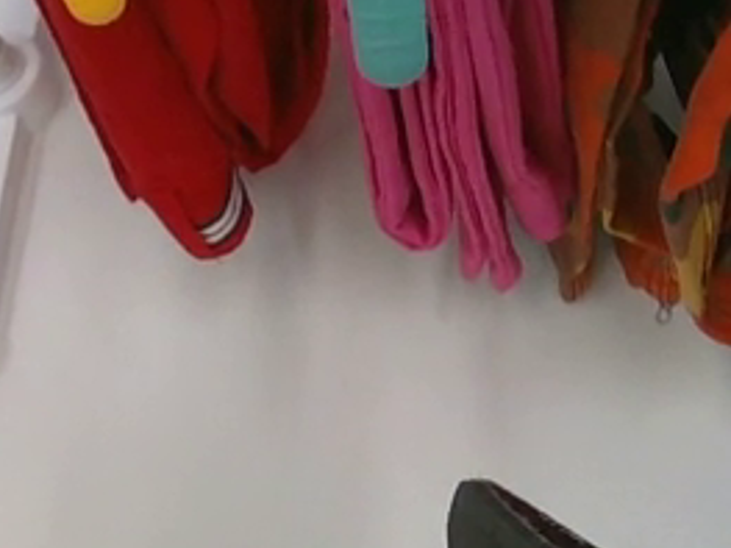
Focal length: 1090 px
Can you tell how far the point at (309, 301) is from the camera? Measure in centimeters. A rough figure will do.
54 cm
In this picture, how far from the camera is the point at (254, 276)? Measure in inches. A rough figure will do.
22 in
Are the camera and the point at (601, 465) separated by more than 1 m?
No
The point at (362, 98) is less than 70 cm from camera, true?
Yes
